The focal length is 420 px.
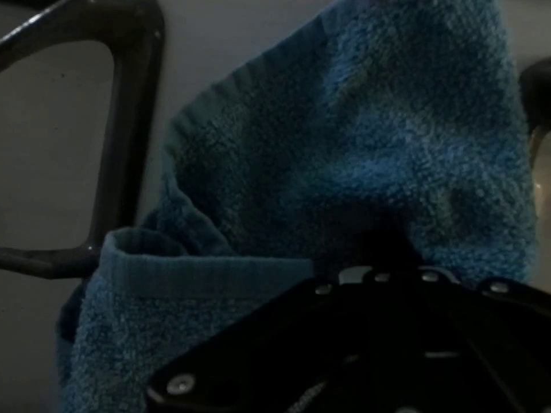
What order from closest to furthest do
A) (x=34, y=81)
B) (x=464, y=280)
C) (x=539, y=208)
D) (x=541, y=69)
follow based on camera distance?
(x=464, y=280)
(x=541, y=69)
(x=539, y=208)
(x=34, y=81)

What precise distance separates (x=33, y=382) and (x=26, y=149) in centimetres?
11.1

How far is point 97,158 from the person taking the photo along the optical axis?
7.97 inches

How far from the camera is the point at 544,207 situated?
0.568 ft

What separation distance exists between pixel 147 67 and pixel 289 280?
10.9 centimetres

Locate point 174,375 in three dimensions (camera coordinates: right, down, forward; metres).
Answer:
(-0.021, 0.035, 0.090)

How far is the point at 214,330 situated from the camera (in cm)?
13.3

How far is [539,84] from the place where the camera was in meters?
0.15

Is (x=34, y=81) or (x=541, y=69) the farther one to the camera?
(x=34, y=81)

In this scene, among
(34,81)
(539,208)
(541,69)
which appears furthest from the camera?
(34,81)

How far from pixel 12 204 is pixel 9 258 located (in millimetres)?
59

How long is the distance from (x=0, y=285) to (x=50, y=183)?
0.06 m

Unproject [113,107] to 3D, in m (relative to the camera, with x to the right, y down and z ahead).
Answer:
(-0.069, -0.042, 0.186)

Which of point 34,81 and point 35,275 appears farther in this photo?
point 34,81

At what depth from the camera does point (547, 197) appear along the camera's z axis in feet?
0.56

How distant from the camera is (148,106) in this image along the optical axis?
0.18m

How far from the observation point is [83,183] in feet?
0.67

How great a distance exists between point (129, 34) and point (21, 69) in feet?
0.22

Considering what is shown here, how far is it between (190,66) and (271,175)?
0.07m

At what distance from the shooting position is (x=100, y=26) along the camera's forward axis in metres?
0.16

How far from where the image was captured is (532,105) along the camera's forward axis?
0.15 m

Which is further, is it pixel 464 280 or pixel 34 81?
pixel 34 81

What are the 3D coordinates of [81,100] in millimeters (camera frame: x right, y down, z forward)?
(-88, -49, 202)
